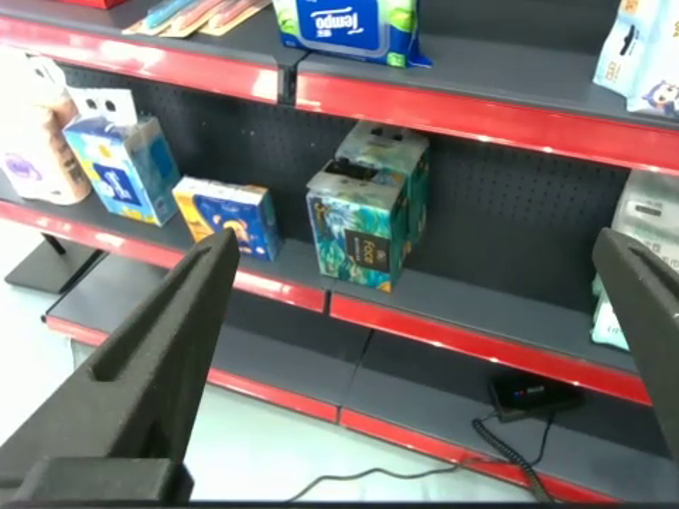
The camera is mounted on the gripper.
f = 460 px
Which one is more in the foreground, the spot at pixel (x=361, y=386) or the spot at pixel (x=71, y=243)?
That would be the spot at pixel (x=361, y=386).
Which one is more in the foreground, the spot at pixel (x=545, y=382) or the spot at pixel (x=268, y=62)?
That would be the spot at pixel (x=268, y=62).
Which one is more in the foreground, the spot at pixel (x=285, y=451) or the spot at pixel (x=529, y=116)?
That would be the spot at pixel (x=529, y=116).
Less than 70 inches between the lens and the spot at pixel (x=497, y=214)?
yep
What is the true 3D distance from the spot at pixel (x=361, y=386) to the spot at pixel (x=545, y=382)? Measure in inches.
Estimated: 15.9 inches.
